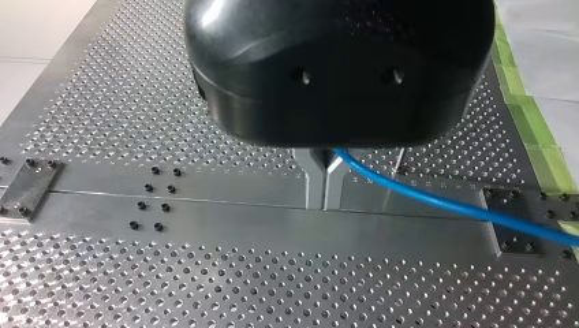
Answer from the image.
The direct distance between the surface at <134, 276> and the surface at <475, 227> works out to 41.8 cm.
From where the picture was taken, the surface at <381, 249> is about 50.3 cm away.
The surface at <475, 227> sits 52.8 cm from the camera.
